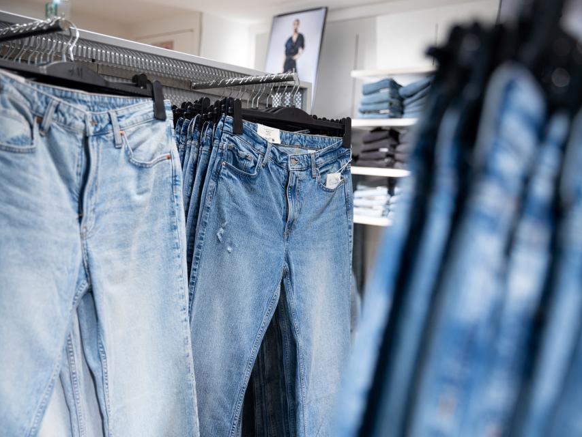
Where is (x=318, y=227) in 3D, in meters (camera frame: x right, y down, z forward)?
(0.08, 0.02, 1.33)

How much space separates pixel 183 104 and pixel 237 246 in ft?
1.54

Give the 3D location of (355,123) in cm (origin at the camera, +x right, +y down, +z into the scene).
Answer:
(40, -59, 299)

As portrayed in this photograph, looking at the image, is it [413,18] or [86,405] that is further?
[413,18]

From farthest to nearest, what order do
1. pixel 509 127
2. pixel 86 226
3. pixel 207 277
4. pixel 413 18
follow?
pixel 413 18 → pixel 207 277 → pixel 86 226 → pixel 509 127

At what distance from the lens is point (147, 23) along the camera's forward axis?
199 inches

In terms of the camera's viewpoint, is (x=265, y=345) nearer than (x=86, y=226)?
No

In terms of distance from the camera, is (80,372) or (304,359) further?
(304,359)

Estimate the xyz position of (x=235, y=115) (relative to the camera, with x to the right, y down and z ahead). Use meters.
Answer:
(-0.13, -0.25, 1.16)

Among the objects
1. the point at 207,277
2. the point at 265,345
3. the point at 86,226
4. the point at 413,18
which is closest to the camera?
the point at 86,226

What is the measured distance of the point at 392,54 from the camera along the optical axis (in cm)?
334

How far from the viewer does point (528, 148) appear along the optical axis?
15.0 inches

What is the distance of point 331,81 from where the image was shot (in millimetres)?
3631

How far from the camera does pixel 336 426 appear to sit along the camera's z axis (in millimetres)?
433

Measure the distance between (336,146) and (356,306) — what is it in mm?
1707

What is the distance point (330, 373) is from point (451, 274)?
3.58 ft

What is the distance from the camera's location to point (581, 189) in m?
0.37

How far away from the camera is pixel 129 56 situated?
1.29 metres

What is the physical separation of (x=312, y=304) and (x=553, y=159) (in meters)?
1.02

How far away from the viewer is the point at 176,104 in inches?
62.5

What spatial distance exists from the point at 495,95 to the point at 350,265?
3.58ft

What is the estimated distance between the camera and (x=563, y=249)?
0.37m

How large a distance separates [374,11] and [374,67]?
1.38 feet
